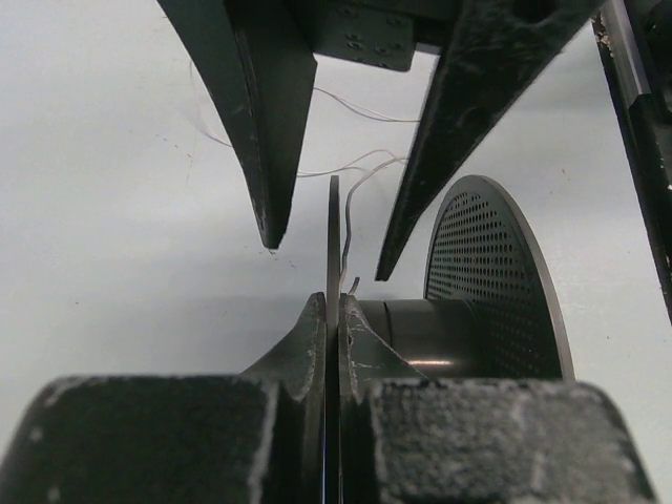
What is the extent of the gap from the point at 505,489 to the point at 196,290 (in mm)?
327

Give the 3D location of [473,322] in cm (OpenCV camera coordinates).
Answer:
(5.7, 3.2, 17.2)

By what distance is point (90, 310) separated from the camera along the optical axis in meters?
0.329

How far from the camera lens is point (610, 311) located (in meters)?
0.298

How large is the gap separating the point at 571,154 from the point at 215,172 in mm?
320

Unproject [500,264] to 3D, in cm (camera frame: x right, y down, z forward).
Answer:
(5.9, 0.6, 14.9)

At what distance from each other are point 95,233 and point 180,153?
0.105 m

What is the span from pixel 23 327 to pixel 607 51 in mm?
590

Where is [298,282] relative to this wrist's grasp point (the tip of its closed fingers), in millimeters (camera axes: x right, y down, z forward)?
(-30, 11, 176)

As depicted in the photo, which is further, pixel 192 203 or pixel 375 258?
pixel 192 203

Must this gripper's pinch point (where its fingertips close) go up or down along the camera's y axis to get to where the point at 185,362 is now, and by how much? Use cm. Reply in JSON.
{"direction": "down", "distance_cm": 7.0}

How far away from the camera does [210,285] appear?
0.330 meters

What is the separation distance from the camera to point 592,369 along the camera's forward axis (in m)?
0.282

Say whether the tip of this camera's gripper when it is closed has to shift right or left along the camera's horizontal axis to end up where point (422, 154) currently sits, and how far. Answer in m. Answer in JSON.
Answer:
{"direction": "right", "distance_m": 0.024}

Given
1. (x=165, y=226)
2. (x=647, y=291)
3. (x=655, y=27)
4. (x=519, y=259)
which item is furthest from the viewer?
(x=655, y=27)

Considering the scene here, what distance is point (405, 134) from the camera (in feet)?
1.239

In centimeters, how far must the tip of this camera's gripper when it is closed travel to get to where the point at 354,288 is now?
17.0

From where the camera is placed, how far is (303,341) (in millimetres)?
98

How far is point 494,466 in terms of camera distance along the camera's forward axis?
0.095 feet

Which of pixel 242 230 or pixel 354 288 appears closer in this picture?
pixel 354 288

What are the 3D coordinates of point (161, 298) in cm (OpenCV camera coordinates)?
(-14.4, 4.2, 32.9)

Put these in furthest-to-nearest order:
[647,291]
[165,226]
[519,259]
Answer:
[165,226], [647,291], [519,259]

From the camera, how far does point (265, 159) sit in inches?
5.04

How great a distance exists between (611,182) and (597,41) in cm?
16.9

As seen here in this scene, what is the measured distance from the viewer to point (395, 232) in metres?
0.133

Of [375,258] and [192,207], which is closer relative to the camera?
[375,258]

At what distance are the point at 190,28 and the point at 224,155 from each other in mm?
295
